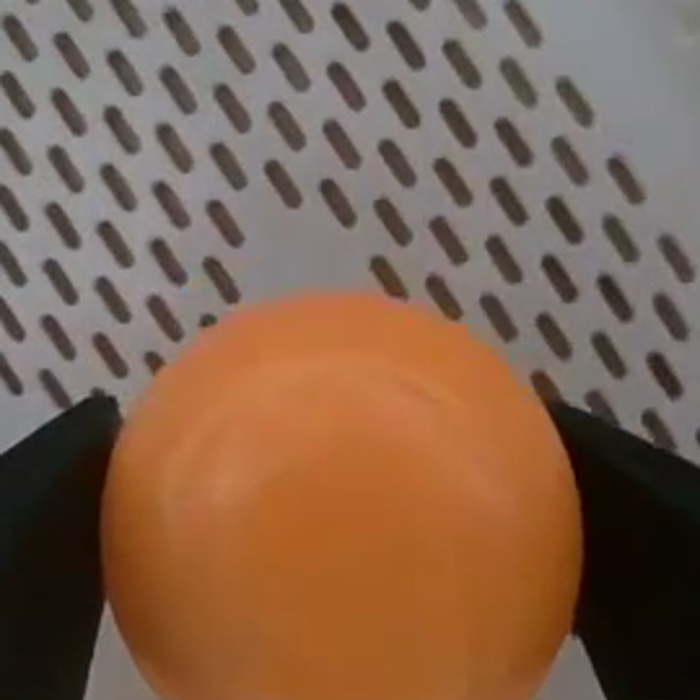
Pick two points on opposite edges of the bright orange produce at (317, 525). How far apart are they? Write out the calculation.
Physical span ≈ 4.4 cm
Edges: (102, 525), (582, 525)
Span in pixels = 582 - 102 = 480 px
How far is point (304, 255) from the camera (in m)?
0.130
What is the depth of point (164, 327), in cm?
13.2
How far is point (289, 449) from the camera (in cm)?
6.9
